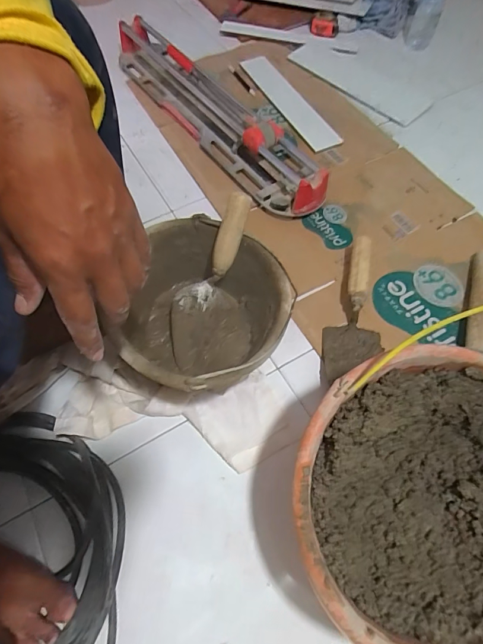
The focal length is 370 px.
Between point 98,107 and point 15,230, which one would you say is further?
point 98,107

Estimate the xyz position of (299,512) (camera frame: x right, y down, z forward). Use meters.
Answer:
(0.052, 0.170, 0.334)

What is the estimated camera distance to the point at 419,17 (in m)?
0.980

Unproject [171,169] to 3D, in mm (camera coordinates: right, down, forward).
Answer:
(-158, -346, 851)

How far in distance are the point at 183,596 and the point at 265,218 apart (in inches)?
24.79

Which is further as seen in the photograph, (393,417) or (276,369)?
(276,369)

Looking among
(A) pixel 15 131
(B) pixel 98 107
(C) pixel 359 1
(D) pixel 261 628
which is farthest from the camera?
(C) pixel 359 1

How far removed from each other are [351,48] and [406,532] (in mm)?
1280

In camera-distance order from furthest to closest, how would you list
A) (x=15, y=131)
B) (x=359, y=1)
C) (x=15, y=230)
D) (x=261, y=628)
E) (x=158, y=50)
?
(x=359, y=1), (x=158, y=50), (x=261, y=628), (x=15, y=230), (x=15, y=131)

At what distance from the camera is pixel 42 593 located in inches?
17.35

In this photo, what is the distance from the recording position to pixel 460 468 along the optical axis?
0.429m

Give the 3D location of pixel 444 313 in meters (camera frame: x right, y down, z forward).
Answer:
(0.352, -0.015, 0.649)

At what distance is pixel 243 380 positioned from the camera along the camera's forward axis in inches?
22.35

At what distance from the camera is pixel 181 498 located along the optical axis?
0.515 m

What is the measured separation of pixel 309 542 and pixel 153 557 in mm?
255

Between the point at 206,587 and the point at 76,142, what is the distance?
0.503 m

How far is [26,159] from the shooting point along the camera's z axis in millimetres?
209

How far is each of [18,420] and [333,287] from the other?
0.545m

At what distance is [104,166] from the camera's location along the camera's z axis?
24.4cm

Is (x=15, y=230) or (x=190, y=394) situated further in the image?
(x=190, y=394)

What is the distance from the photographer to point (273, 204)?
73.1 centimetres

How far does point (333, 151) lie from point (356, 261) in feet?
1.140

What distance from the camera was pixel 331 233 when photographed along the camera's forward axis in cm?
73.0
